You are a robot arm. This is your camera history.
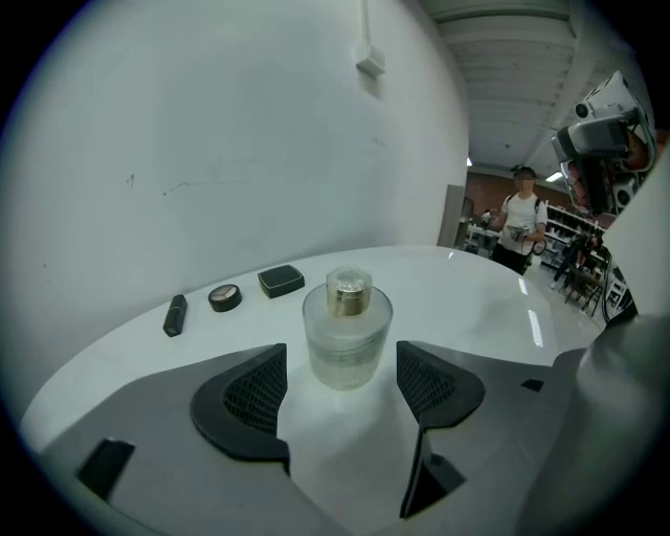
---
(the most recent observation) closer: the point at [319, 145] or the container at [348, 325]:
the container at [348, 325]
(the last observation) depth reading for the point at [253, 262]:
31.0 centimeters
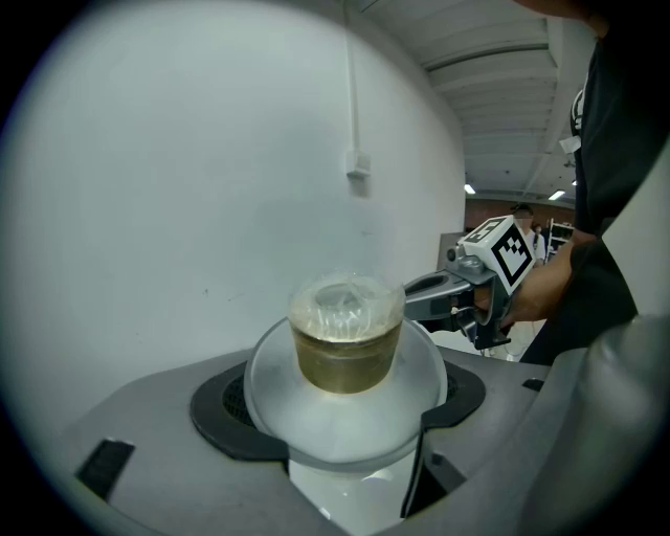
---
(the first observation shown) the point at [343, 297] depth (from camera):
8.8 centimeters
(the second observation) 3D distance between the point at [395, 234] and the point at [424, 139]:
73.9 centimeters
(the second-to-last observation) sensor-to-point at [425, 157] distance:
63.8 centimeters
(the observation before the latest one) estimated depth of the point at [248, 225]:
27.7 centimeters
